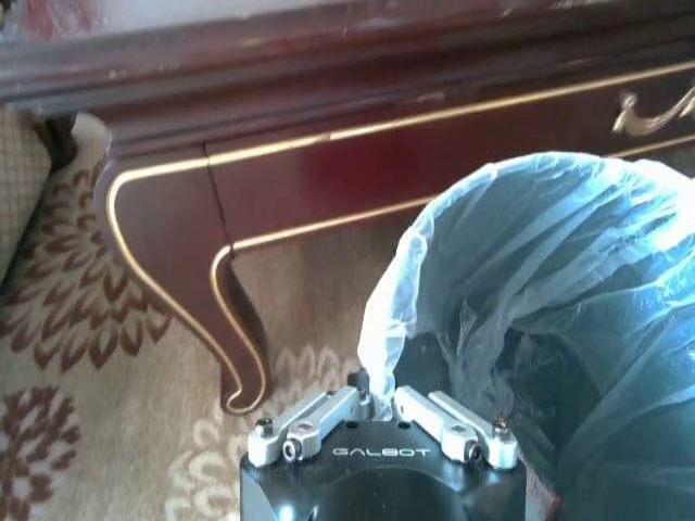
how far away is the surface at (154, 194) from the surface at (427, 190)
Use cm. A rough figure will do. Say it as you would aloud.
Thirty-three centimetres
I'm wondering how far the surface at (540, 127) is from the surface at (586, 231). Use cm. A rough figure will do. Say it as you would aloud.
Twenty-five centimetres
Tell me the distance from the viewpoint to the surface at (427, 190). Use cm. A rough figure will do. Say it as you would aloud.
Forty-nine centimetres
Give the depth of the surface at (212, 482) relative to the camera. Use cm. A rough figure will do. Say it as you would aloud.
Fifty-five centimetres
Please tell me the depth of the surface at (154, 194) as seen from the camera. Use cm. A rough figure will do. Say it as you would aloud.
Thirty-seven centimetres
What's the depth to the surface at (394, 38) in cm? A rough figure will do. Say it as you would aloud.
Thirty-two centimetres
